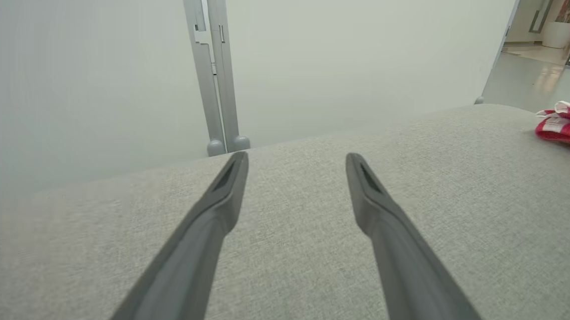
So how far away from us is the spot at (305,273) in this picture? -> 0.176 m
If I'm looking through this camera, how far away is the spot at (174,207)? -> 0.236 m
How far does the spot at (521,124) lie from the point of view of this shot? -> 0.404 m
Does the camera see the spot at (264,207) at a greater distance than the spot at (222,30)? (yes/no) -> No
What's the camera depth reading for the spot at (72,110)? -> 0.476 m
